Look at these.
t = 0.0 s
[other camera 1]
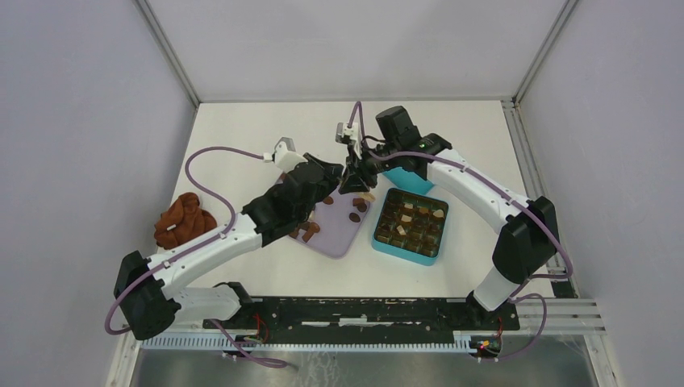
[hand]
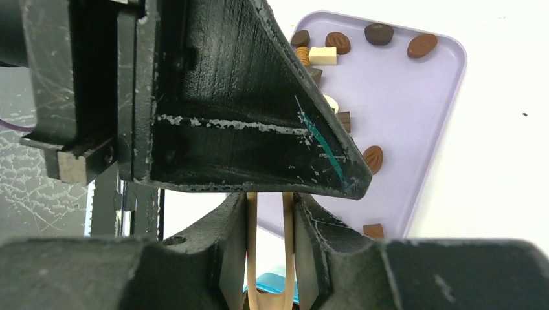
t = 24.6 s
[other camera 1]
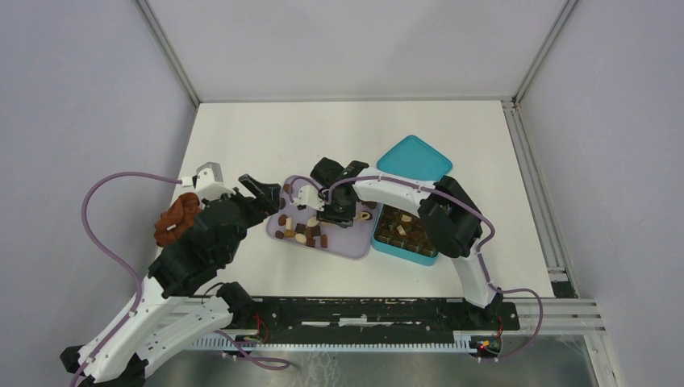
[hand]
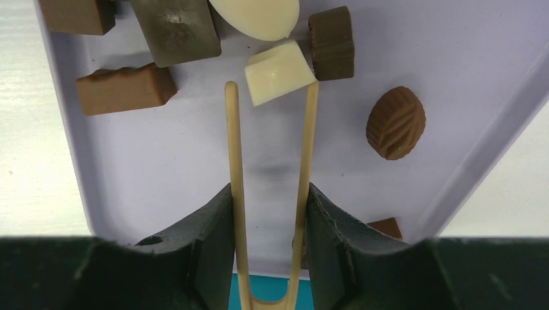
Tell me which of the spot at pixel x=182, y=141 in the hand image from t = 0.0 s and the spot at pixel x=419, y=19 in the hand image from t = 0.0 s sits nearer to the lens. The spot at pixel x=182, y=141 in the hand image from t = 0.0 s, I think.
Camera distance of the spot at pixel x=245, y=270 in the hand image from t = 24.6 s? The camera is 5 inches from the spot at pixel x=245, y=270 in the hand image from t = 24.6 s.
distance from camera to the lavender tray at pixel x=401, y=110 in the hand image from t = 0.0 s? 14 inches, roughly.
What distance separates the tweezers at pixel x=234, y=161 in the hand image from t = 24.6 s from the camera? It's about 5 inches away.
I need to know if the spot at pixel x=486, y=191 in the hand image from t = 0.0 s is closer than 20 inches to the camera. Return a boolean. True
